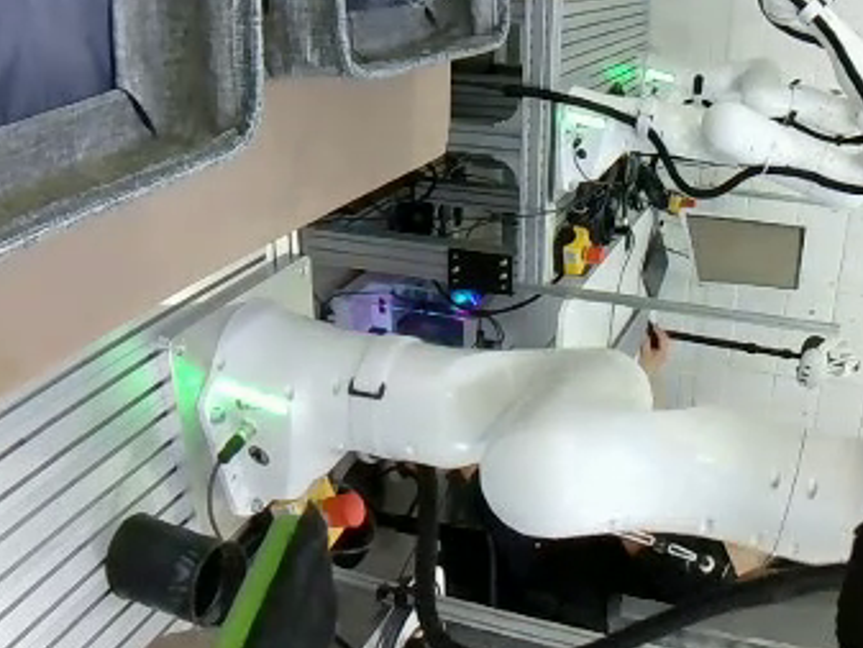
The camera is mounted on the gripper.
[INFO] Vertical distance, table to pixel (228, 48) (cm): 6
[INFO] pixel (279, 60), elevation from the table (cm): 3
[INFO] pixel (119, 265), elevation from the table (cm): 0
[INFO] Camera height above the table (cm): 37
